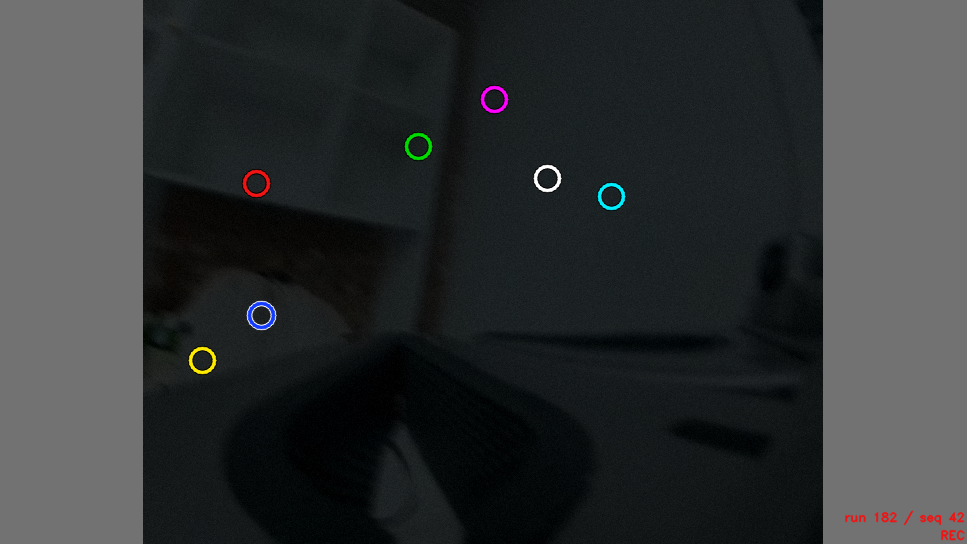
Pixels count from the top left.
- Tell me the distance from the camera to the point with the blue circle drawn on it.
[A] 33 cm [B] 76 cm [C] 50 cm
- C
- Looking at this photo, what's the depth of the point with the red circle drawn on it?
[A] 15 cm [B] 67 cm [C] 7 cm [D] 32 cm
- B
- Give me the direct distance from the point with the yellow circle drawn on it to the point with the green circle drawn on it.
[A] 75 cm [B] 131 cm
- A
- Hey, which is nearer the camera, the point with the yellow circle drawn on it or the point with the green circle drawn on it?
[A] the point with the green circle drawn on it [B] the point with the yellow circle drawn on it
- B
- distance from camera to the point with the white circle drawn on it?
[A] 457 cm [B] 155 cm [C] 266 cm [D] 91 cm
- D
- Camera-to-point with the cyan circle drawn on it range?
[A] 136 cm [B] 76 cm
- B
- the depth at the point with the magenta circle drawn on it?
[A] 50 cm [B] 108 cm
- B
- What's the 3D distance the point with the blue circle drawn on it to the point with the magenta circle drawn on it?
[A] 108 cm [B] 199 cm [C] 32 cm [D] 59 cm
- A
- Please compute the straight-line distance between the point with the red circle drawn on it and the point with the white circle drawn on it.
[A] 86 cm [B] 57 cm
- A
